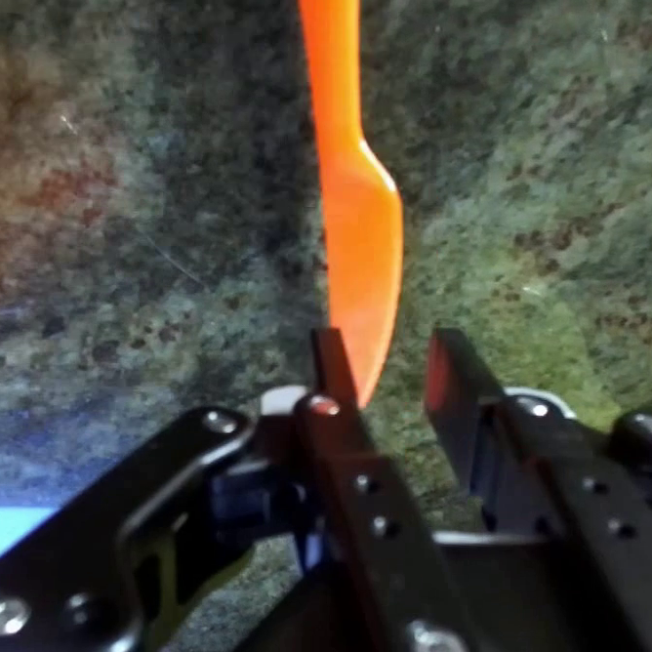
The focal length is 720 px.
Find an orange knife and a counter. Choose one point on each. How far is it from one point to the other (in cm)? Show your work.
Orange knife: pixel (361, 243), depth ≈ 19.4 cm
Counter: pixel (151, 243), depth ≈ 19.9 cm
Offset across the image ≈ 5.7 cm
Depth offset = 19.9 - 19.4 = 0.5 cm
Total distance = √(offset across the image² + depth offset²) = √(5.7² + 0.5²) = 5.7 cm
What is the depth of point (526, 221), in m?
0.202
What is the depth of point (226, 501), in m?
0.117
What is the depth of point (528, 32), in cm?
18.3
